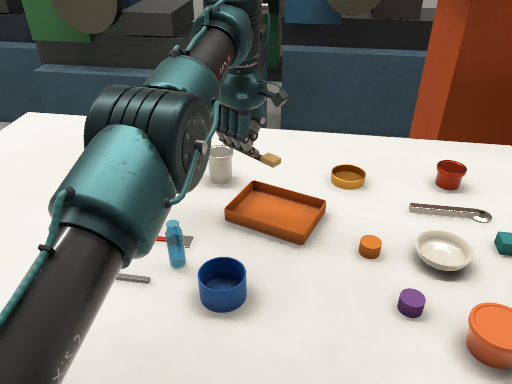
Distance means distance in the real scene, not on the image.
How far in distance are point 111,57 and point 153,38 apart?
0.291 m

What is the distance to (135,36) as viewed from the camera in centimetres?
239.9

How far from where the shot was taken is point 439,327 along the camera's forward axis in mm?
690

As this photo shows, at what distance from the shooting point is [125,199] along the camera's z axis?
0.376 meters

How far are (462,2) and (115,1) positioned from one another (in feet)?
5.230

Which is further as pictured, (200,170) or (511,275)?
(511,275)

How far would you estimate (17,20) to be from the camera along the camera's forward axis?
2.886 meters

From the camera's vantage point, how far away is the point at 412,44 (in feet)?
9.006

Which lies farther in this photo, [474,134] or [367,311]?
[474,134]

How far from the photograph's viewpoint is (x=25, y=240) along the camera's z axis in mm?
871

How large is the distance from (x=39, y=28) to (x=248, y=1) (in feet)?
7.383

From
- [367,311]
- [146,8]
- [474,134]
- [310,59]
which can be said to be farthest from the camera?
[310,59]

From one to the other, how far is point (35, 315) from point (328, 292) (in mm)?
522

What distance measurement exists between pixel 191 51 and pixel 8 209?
655mm

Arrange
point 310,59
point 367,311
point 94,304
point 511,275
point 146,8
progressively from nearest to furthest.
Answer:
point 94,304, point 367,311, point 511,275, point 146,8, point 310,59

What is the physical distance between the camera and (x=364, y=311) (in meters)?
0.717

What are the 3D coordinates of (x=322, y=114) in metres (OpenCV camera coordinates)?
(0.452, -0.526, 2.976)

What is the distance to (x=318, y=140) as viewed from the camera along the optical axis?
1.218 m

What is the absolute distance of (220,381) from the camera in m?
0.615

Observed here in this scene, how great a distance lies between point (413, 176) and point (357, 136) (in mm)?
233

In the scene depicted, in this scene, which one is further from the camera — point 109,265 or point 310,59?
point 310,59

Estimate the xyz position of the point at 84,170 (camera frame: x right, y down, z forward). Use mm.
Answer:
(-151, -19, 386)

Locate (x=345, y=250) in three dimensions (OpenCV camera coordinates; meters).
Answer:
(0.172, 0.112, 0.840)
